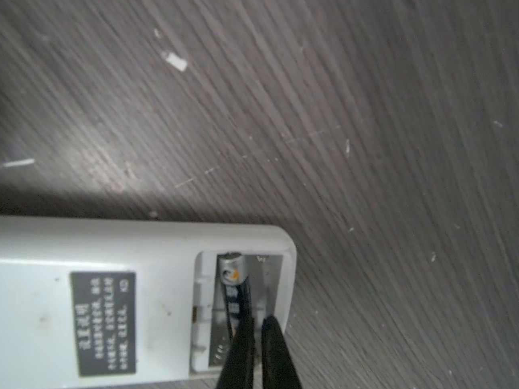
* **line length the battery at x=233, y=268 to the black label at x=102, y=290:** 3.8 centimeters
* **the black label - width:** 1.7 centimeters
